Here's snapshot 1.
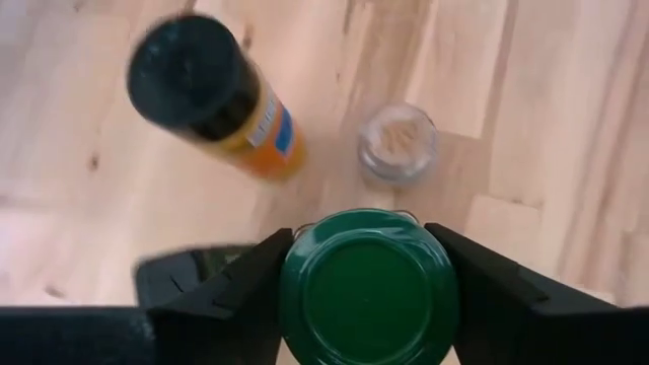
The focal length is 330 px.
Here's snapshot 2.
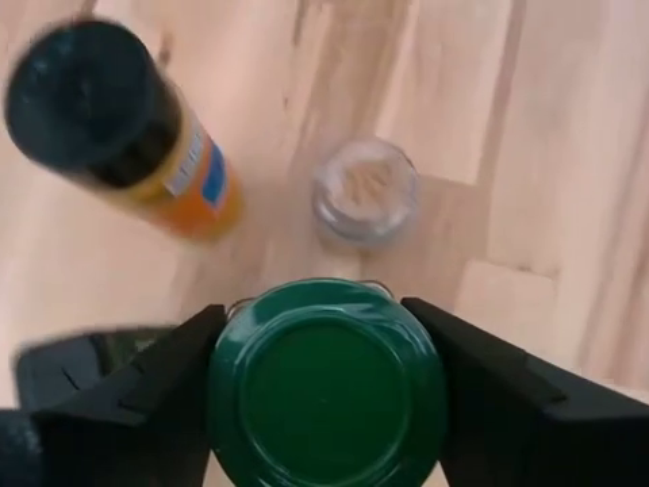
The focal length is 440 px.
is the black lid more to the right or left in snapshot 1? left
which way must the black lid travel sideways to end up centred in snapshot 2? right
